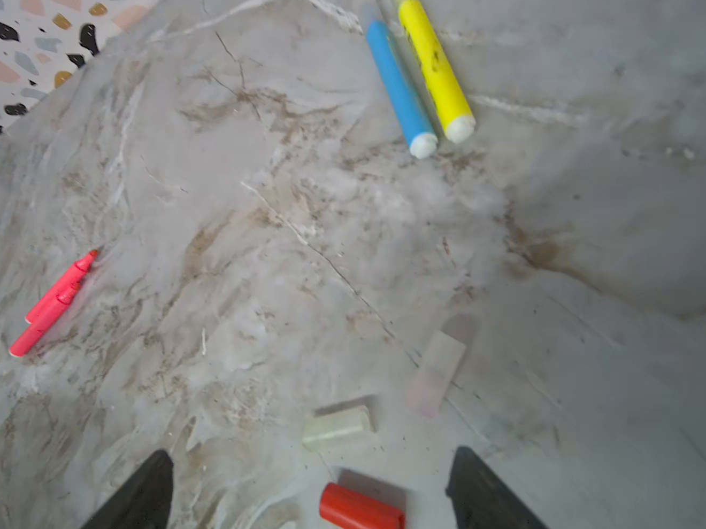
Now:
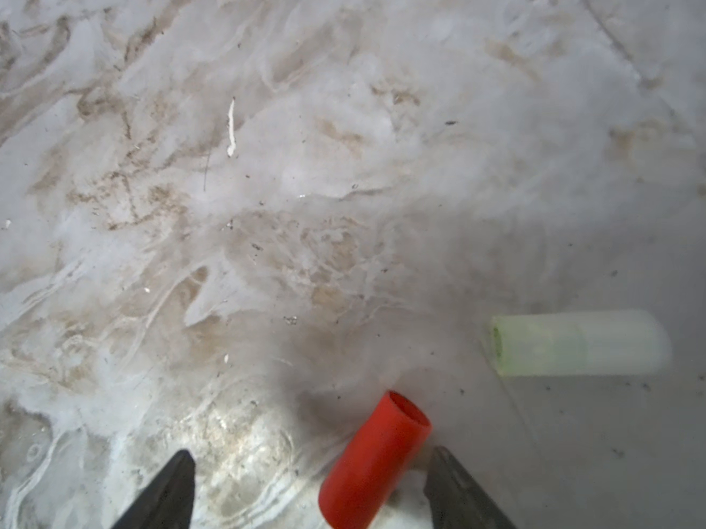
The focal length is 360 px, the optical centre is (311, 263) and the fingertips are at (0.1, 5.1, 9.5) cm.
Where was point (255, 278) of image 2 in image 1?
[215, 418]
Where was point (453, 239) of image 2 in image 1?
[294, 382]
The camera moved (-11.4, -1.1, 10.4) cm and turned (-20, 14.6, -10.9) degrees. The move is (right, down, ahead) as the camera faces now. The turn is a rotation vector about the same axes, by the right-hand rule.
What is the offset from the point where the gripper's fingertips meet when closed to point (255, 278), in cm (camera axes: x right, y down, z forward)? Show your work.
Match in image 1: (215, 418)
Lens distortion: small
With the camera's turn undone = (215, 418) rotated by (20, -14.6, 10.9) degrees = (101, 263)
Disparity in x = 101 − 255 = -154 px
Pixels from centre = 101 − 311 = -210 px
Depth = (focal length × move right − pixels from centre × move ahead) / disparity = (360 × (-11.4) − (-210) × 10.4) / (-154) = (-4104 − (-2184)) / (-154) = -1920 / (-154) = 12.5 cm
Right of the camera = (x − centre x) × depth / focal length = (255 − 311) × 12.5 / 360 = -1.9 cm
Down from the camera = (y − centre y) × depth / focal length = (278 − 263) × 12.5 / 360 = 0.5 cm
From the fingertips = (right, down, depth) − fingertips = (-1.9, 0.5, 12.5) − (0.1, 5.1, 9.5) = (-2.0, -4.6, 3.0) cm
Between the fingers? no
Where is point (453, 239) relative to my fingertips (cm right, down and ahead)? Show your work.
Match in image 1: (294, 382)
Lens distortion: small
With the camera's turn undone = (294, 382) rotated by (20, -14.6, 10.9) degrees = (191, 241)
Disparity in x = 191 − 453 = -262 px
Pixels from centre = 191 − 311 = -120 px
Depth = (focal length × move right − pixels from centre × move ahead) / disparity = (360 × (-11.4) − (-120) × 10.4) / (-262) = (-4104 − (-1248)) / (-262) = -2856 / (-262) = 10.9 cm
Right of the camera = (x − centre x) × depth / focal length = (453 − 311) × 10.9 / 360 = 4.3 cm
Down from the camera = (y − centre y) × depth / focal length = (239 − 263) × 10.9 / 360 = -0.7 cm
From the fingertips = (right, down, depth) − fingertips = (4.3, -0.7, 10.9) − (0.1, 5.1, 9.5) = (4.2, -5.8, 1.4) cm
Between the fingers? no
